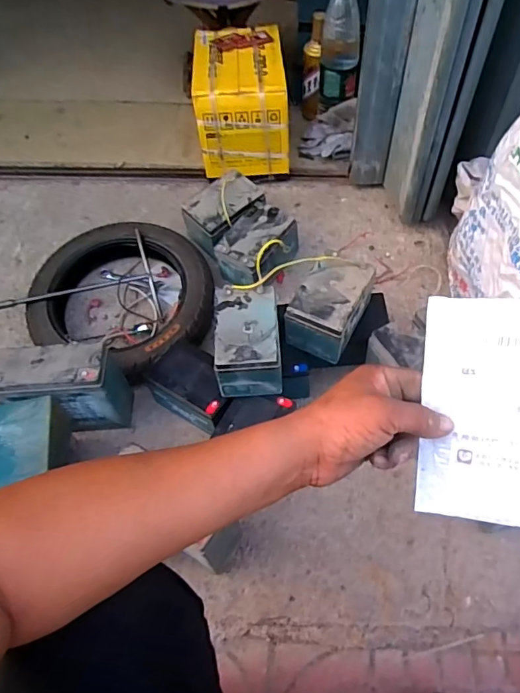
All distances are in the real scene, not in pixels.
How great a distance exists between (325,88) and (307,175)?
214 mm

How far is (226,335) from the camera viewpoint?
0.749 m

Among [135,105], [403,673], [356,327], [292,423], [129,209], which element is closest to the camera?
[292,423]

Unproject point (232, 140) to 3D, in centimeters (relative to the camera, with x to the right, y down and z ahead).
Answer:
(-5.6, -44.3, 109.5)

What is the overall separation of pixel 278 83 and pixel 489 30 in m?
0.427

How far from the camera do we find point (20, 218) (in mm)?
1191

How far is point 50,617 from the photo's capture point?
0.289 m

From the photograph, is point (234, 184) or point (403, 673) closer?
point (403, 673)

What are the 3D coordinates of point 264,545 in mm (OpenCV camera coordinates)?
(7, 317, 748)

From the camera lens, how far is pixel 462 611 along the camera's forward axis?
2.241 feet

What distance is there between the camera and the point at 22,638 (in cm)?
28.9

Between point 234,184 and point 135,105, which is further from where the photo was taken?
point 135,105

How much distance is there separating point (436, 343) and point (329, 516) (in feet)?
1.576

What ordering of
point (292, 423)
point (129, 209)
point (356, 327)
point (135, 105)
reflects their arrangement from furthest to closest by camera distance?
1. point (135, 105)
2. point (129, 209)
3. point (356, 327)
4. point (292, 423)

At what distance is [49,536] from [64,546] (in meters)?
0.010

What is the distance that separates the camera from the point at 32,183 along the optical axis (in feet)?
4.071

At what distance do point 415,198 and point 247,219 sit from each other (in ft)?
1.153

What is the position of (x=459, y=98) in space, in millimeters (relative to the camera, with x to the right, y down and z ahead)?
(352, -433, 865)

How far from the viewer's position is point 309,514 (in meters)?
0.774

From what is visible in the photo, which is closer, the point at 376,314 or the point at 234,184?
the point at 376,314

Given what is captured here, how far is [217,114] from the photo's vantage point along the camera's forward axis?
1.055 metres

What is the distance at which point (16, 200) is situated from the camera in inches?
48.03

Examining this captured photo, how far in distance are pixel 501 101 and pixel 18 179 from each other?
3.551 ft
